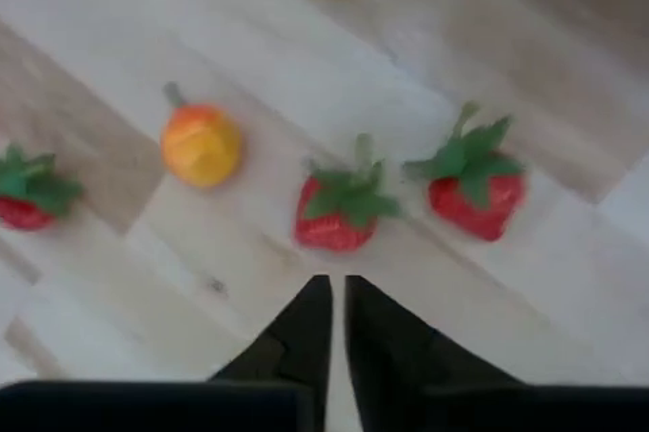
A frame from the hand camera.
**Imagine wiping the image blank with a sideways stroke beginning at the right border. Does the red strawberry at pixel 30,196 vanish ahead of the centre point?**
no

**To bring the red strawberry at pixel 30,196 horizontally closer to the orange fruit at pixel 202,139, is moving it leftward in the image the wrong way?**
yes

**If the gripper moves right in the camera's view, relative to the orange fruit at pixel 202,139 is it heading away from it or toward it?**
away from it

